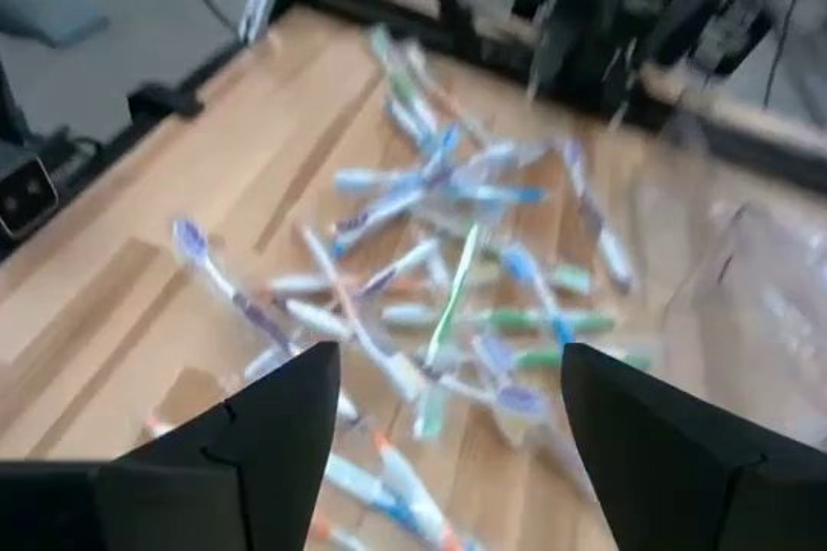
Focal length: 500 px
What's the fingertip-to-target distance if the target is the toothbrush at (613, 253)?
roughly 38.0 centimetres
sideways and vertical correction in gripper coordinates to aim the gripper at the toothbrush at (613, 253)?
right 17.3 centimetres, down 8.0 centimetres
